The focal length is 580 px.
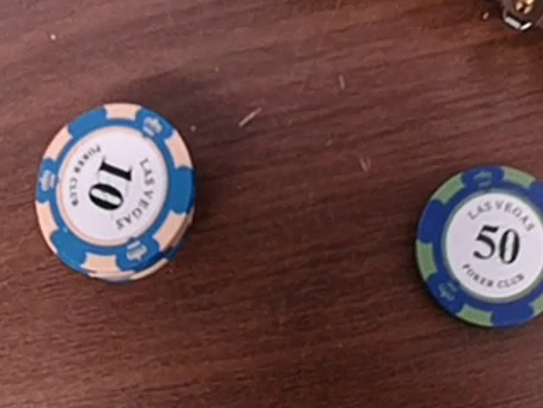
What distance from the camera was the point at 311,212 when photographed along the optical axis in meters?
0.143

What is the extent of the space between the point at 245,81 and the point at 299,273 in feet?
0.172

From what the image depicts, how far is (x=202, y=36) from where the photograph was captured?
155 mm

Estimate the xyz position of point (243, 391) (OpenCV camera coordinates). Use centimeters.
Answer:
(-0.8, 4.5, 13.6)

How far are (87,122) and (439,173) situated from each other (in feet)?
0.289

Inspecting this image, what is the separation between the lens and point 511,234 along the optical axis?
0.131 meters

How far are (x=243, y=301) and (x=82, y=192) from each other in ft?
0.152

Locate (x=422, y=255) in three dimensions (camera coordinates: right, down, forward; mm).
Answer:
(35, 12, 132)

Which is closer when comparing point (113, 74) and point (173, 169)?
point (173, 169)

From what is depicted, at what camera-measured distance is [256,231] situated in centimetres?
14.4

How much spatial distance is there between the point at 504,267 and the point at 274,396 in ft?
0.209

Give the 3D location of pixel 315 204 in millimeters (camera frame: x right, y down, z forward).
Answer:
(11, 0, 144)

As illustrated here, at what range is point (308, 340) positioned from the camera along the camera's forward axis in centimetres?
13.7

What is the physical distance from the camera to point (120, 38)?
0.157 m

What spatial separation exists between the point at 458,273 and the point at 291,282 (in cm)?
4.0

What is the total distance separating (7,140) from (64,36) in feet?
0.112

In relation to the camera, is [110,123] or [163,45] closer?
[110,123]

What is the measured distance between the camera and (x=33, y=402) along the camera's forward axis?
140mm

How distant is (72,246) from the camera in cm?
12.9

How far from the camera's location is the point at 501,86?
14.5 centimetres

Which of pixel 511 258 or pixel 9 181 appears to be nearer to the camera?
pixel 511 258
